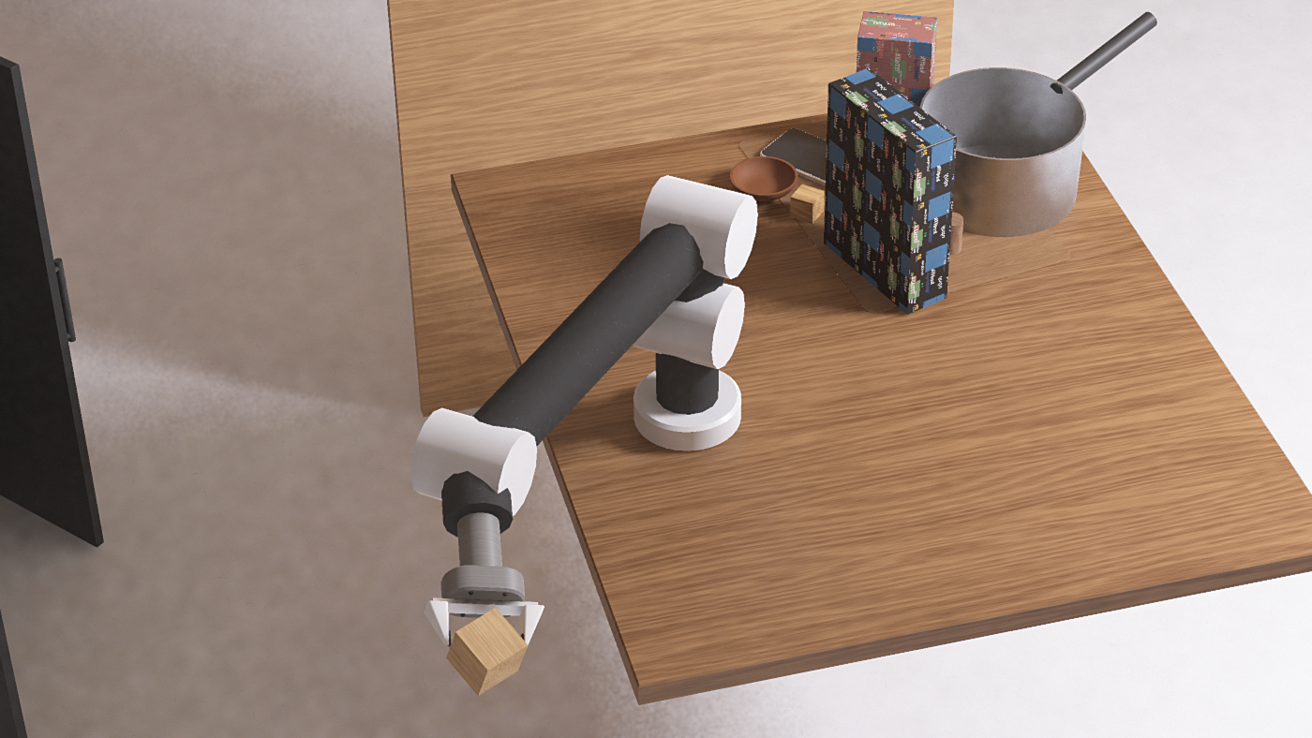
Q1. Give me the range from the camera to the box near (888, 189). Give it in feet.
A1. 11.0 feet.

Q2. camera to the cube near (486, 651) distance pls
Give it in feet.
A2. 9.3 feet.

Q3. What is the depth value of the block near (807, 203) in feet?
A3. 11.6 feet.

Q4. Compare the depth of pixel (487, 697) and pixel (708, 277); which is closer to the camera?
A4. Pixel (708, 277).

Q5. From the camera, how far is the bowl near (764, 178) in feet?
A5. 11.9 feet.

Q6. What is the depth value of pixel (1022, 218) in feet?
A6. 11.5 feet.

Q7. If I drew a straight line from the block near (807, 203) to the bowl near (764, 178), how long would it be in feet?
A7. 0.3 feet.

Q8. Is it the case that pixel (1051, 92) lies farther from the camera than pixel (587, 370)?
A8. Yep.

